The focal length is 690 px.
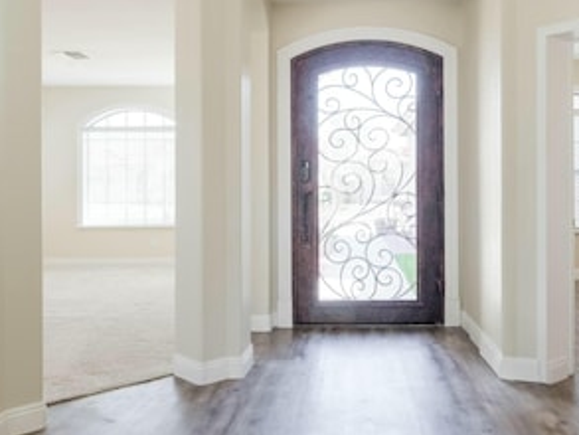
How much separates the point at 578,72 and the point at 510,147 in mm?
4868

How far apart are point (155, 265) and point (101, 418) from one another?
7255 millimetres

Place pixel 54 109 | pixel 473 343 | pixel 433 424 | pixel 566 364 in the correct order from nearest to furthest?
pixel 433 424 < pixel 566 364 < pixel 473 343 < pixel 54 109

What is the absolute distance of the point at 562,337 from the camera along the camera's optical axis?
4.20 metres

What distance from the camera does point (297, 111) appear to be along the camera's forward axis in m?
5.98

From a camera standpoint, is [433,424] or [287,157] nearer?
[433,424]

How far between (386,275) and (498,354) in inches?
69.6

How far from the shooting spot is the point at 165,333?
19.9 feet

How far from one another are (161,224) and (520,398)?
830cm

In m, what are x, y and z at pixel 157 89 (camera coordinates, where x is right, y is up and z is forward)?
(-2.07, 2.06, 11.46)

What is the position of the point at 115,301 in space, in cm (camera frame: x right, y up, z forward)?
(-178, -86, 781)

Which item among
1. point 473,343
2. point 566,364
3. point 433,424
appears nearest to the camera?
point 433,424

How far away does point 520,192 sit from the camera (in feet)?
13.6

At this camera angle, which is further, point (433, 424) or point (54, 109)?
point (54, 109)

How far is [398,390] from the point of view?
411 cm

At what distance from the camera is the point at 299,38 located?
19.5 feet

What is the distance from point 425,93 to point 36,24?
3216 mm

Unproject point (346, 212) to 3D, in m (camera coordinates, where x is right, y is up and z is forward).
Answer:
(0.50, 0.05, 5.97)

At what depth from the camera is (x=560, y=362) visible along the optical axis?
13.7 ft

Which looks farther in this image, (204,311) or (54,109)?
(54,109)

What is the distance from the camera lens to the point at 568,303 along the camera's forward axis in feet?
13.7

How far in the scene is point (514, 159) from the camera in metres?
4.17

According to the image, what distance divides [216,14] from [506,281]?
245 cm
